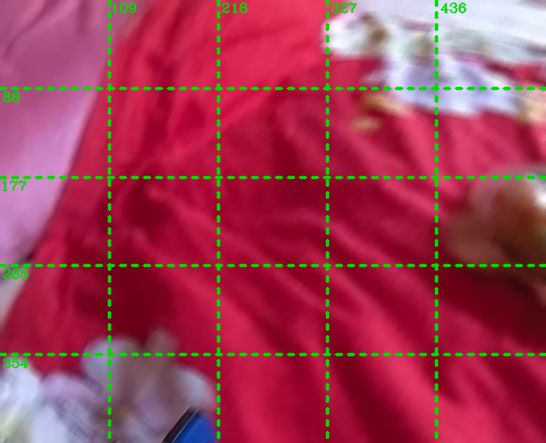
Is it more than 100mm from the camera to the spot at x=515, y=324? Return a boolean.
True
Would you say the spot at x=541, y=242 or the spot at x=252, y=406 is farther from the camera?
The spot at x=541, y=242
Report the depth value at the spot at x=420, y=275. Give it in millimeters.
220mm
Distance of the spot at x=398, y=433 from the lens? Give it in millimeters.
151mm
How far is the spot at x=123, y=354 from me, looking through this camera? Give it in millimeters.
208mm
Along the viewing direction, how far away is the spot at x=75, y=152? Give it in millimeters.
290mm
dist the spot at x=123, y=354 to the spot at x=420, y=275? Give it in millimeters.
152mm
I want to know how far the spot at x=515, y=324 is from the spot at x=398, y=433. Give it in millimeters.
85mm
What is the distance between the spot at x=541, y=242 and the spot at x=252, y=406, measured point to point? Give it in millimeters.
153mm
